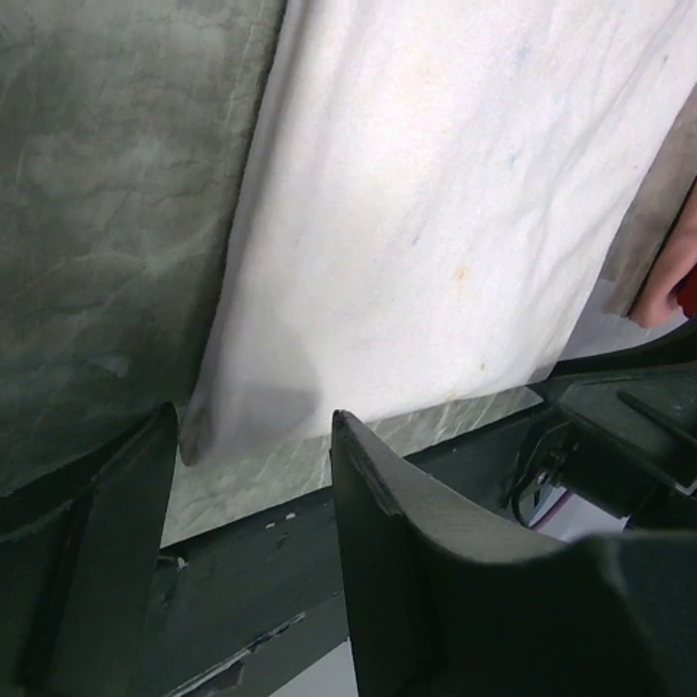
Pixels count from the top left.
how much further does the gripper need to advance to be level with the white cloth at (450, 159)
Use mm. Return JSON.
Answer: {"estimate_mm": 65}
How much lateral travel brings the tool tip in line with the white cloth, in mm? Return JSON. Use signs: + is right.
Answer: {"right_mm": 56}
